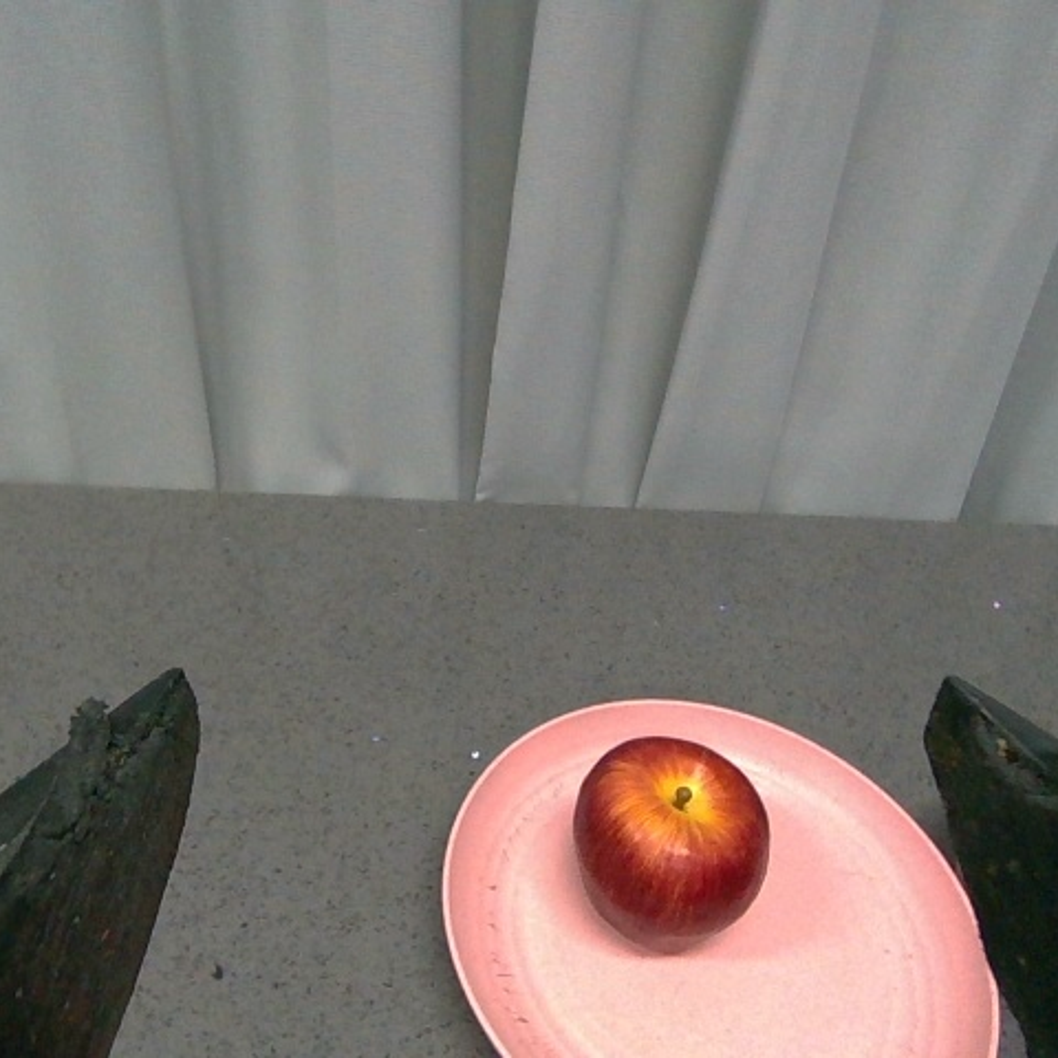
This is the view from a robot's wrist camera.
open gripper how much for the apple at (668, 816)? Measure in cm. 7.6 cm
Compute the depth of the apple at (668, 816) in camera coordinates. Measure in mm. 346 mm
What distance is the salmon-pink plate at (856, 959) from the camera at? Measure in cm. 37.1 cm
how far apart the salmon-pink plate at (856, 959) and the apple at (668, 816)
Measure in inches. 4.5 in
